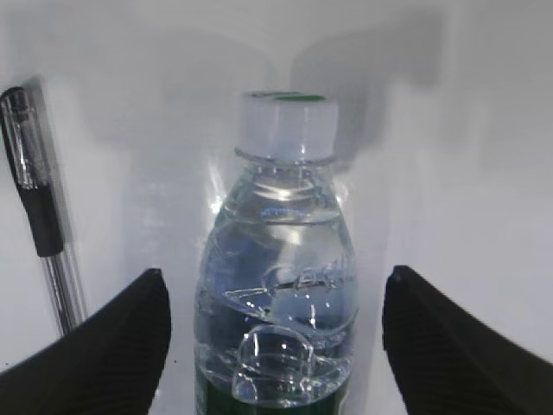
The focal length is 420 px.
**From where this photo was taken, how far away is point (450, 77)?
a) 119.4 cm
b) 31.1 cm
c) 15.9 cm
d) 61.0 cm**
c)

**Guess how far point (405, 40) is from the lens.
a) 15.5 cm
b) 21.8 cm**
a)

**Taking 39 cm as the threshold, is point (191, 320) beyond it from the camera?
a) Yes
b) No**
b)

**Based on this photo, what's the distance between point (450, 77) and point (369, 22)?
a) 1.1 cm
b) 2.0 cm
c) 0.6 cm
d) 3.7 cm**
d)

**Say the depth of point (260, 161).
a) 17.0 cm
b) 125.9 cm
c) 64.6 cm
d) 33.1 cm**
a)

